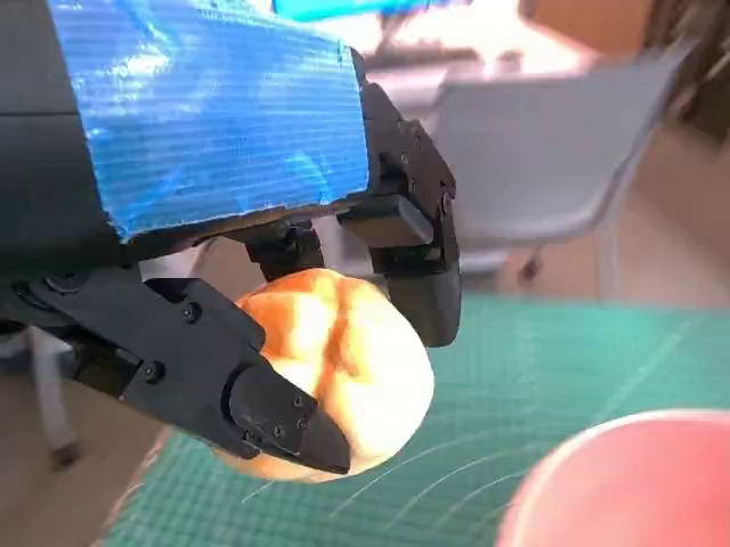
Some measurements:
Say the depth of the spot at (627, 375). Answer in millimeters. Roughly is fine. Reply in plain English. Somewhere near 349 mm.
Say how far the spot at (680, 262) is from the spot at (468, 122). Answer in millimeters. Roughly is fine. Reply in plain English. I get 1103 mm.
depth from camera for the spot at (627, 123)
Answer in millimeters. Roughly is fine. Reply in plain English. Roughly 774 mm.
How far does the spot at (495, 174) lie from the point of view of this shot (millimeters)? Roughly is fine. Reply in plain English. Around 854 mm.
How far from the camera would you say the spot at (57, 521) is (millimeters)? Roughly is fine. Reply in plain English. Roughly 1011 mm from the viewpoint.
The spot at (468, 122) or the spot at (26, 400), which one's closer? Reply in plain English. The spot at (468, 122), by the look of it.
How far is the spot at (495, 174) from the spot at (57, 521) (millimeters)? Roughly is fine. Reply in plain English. Looks like 1223 mm.
